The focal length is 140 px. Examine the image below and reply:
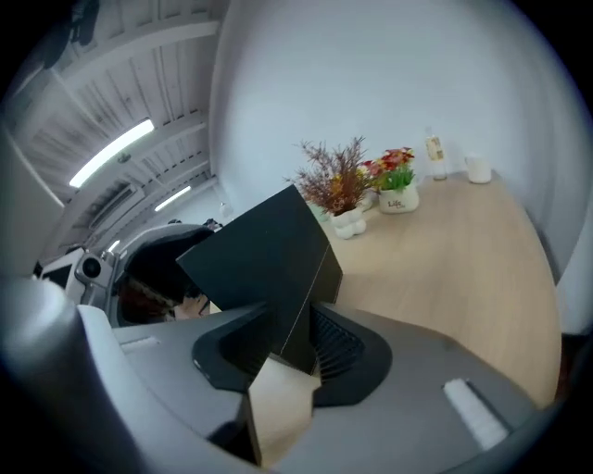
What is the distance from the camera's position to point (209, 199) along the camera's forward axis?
3.458 m

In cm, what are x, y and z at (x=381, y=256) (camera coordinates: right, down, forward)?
(18.4, 4.6, 27.7)

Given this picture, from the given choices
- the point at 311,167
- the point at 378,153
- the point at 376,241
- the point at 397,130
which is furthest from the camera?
the point at 311,167

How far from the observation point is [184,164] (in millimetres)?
2549

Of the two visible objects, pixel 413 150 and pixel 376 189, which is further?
pixel 413 150

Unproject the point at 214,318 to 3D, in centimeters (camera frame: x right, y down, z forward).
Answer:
(-4.5, 4.6, 6.3)

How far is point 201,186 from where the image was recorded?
3.260 metres

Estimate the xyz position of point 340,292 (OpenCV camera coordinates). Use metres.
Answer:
(0.085, 0.110, 0.256)

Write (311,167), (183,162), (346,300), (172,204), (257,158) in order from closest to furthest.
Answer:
(346,300), (311,167), (257,158), (183,162), (172,204)

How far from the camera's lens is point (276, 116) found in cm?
89.1

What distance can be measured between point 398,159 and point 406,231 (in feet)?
0.643

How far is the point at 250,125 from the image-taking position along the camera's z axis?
116.8 centimetres

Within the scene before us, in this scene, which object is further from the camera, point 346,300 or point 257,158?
point 257,158

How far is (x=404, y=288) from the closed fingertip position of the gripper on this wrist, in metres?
0.205

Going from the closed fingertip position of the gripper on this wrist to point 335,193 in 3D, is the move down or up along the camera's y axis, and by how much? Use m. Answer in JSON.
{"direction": "up", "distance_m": 0.159}

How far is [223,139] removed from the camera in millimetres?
1746

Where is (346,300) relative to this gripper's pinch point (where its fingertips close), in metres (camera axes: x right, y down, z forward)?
(0.096, 0.064, 0.127)

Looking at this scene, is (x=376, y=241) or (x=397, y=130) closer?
(x=376, y=241)

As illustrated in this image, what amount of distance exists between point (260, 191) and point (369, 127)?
4.993ft

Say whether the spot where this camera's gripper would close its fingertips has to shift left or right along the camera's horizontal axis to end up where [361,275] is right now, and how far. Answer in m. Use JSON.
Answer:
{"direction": "right", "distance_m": 0.138}

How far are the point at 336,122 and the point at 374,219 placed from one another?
62.6 cm

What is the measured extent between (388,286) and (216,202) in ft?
13.925

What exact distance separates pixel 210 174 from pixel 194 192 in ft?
2.196

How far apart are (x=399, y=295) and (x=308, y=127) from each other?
1019mm

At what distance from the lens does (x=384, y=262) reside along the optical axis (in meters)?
0.259

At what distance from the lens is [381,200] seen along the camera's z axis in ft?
1.314

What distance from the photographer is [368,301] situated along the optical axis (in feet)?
0.681
